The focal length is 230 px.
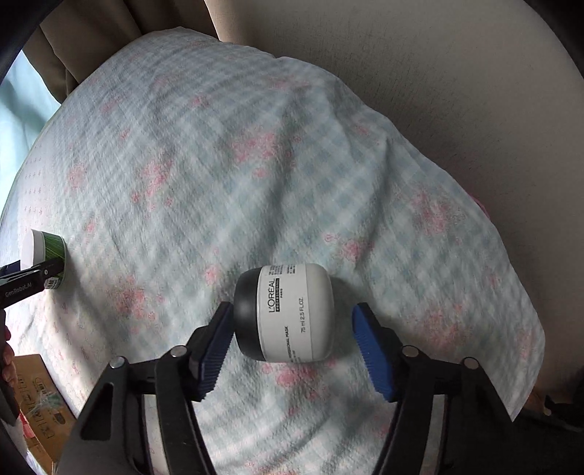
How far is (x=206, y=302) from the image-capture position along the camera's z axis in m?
0.14

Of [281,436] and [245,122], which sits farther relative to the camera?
[245,122]

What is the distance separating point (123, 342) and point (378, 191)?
24.5 cm

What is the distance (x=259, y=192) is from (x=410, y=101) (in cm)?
28.4

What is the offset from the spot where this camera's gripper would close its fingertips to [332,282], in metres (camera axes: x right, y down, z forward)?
(0.025, -0.015, 0.010)

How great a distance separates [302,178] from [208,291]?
0.10 m

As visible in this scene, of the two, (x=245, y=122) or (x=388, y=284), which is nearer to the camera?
(x=388, y=284)

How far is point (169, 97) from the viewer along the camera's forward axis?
178mm

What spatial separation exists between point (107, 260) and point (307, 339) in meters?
0.19

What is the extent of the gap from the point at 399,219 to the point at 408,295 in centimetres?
5.4

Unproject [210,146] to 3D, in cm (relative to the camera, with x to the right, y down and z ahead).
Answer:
(-6.6, -8.3, 16.0)

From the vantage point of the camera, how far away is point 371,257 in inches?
5.61

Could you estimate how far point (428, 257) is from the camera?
14.2cm

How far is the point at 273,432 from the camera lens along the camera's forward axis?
4.75 inches

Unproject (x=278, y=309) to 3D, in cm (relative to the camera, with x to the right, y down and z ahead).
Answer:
(-0.6, 2.7, 9.8)

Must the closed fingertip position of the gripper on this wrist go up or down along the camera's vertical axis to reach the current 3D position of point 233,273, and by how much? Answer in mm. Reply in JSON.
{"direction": "up", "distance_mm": 20}

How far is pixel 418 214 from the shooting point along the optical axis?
14.8 cm

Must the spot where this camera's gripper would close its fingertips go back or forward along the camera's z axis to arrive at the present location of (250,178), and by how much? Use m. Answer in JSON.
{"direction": "forward", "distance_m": 0.023}

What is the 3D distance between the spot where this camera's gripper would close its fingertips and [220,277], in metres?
0.05

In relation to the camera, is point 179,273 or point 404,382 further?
point 179,273

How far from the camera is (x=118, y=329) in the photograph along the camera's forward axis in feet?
0.48

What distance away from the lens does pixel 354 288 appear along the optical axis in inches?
5.48

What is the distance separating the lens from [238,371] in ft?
0.44

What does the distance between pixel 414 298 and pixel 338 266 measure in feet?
0.20

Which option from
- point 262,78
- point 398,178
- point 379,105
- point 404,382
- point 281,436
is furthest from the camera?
point 379,105

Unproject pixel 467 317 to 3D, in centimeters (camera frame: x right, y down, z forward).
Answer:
(13.9, 5.4, 13.1)

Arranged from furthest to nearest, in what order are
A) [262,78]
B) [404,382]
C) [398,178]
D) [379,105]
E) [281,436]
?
[379,105]
[262,78]
[398,178]
[281,436]
[404,382]
